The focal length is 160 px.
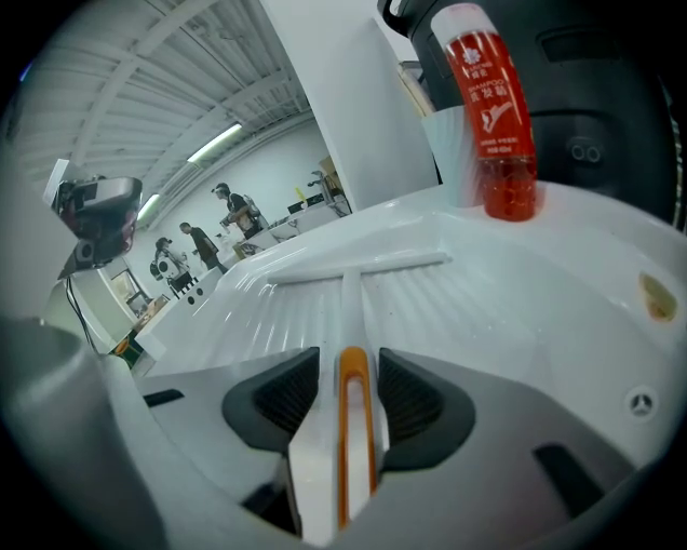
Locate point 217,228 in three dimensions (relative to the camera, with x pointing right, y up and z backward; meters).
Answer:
(-3.229, 1.180, -3.470)

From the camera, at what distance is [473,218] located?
147 millimetres

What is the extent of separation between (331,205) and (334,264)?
37.0 centimetres

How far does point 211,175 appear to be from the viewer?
2853 mm

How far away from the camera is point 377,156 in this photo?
0.327 meters

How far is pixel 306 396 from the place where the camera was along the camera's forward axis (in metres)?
0.082

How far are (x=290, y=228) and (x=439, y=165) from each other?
506mm

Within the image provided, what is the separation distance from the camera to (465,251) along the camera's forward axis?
16.3 cm

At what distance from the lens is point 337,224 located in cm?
26.0

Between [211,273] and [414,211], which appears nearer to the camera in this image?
[414,211]

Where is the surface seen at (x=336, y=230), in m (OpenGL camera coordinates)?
(-0.011, 0.070, -0.250)

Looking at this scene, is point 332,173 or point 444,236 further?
point 332,173

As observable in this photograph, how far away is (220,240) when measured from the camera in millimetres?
3647

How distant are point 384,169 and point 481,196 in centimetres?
25.7

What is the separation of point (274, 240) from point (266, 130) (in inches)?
147.38

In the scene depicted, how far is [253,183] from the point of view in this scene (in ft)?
10.178

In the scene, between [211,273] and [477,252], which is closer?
[477,252]

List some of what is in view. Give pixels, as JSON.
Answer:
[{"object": "squeegee", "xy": [354, 310]}]
